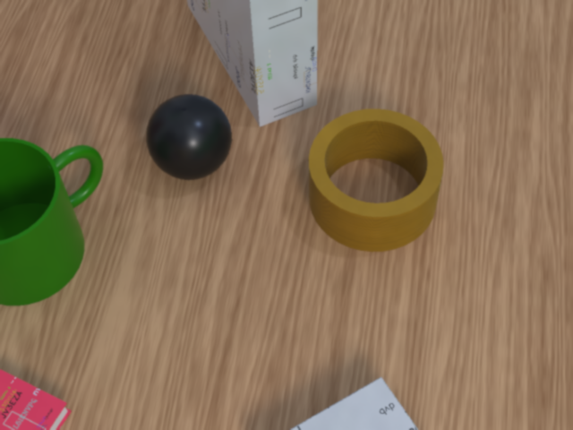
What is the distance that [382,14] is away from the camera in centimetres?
84.2

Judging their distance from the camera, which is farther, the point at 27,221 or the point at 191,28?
the point at 191,28

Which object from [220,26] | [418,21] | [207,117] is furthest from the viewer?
[418,21]

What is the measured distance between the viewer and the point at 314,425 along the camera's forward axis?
1.981 feet

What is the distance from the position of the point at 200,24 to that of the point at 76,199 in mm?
218

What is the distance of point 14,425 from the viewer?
62.2cm

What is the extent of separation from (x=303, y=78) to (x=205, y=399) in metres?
0.268

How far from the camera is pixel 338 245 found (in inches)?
27.94

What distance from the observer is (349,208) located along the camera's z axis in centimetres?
67.0

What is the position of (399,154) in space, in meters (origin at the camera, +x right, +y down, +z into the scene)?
(0.089, -0.048, 0.737)

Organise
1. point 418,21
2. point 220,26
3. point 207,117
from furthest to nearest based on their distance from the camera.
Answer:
point 418,21, point 220,26, point 207,117

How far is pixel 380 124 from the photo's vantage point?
716 mm

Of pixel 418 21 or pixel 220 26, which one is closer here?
pixel 220 26

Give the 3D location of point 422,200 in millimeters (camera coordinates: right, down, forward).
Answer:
(97, -11, 672)

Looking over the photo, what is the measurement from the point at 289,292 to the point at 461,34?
0.298m

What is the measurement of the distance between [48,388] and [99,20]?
355 mm

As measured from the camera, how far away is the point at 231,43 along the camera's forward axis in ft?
2.474

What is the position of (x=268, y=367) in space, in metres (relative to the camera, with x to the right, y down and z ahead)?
(-0.013, 0.107, 0.656)

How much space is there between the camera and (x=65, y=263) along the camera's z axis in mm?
681

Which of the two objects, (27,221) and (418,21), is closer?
(27,221)

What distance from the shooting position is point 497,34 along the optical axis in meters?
0.825

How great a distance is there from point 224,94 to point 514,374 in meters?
0.333

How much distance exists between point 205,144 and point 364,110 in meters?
0.125
